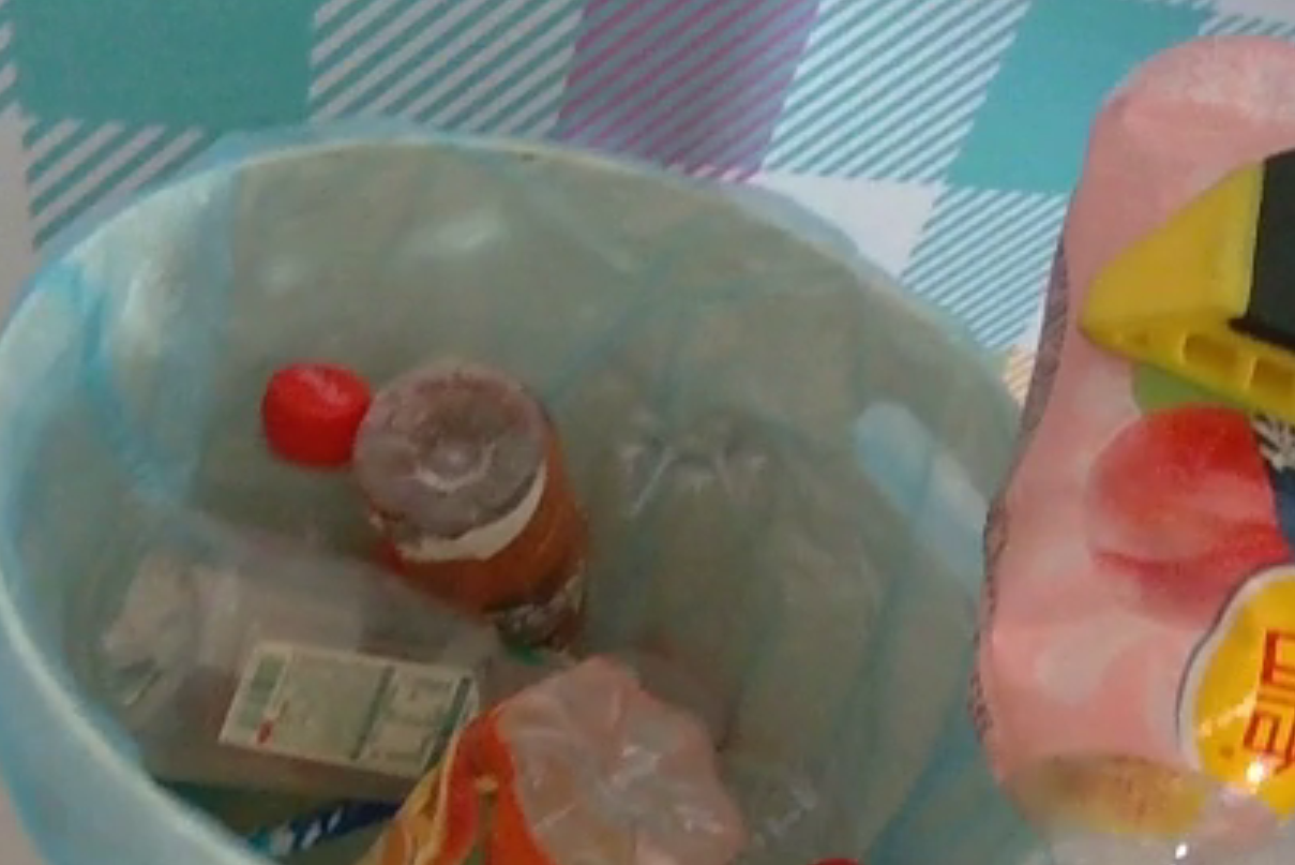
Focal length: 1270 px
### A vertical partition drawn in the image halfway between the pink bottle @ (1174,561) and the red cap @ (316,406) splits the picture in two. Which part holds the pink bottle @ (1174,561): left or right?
Right.

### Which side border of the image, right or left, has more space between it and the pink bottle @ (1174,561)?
Left.

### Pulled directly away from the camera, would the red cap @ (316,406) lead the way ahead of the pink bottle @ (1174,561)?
Yes.

